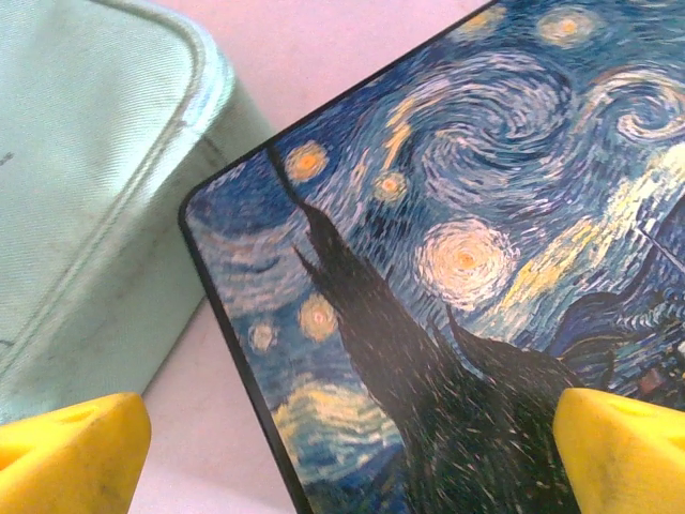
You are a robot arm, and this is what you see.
Which lies at the greater depth: the mint-green case at (97, 161) or the painted box at (483, 213)?
A. the painted box
B. the mint-green case
B
closer one? the point at (257, 306) / the point at (623, 403)
A. the point at (623, 403)
B. the point at (257, 306)
A
Do you think the point at (303, 18) or the point at (649, 490) is closer to the camera?
A. the point at (303, 18)
B. the point at (649, 490)
B
I'd like to know the distance between the mint-green case at (97, 161) and the painted box at (483, 213).
A. 6.8 inches
B. 11.8 inches
C. 3.9 inches
A
How far into the scene is the point at (239, 275), counting from the camera?
A. 13.5 inches
B. 9.2 inches
C. 6.3 inches
D. 19.9 inches
C
